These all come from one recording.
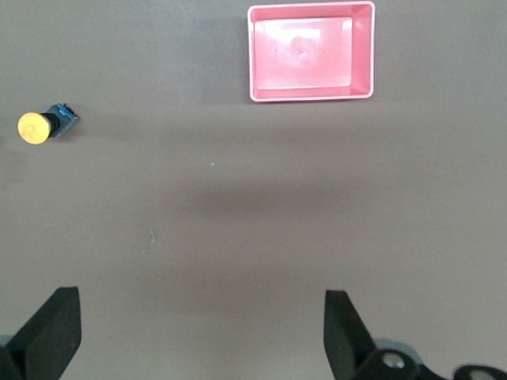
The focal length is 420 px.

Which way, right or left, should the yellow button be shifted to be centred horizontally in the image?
Right

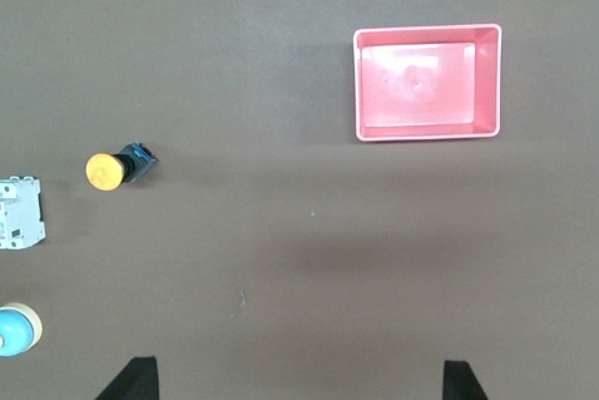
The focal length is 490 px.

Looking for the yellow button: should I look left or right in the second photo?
Left

